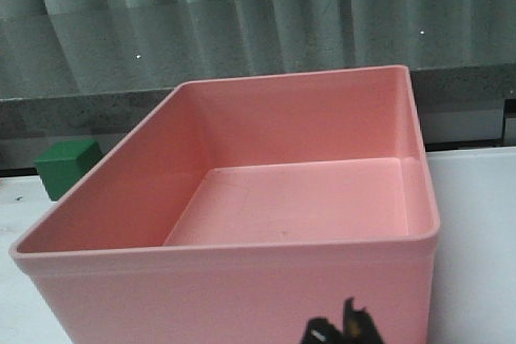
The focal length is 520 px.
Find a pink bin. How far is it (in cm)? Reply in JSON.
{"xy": [265, 199], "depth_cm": 52.2}
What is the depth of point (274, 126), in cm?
56.6
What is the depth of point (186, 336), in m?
0.317
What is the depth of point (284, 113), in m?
0.557
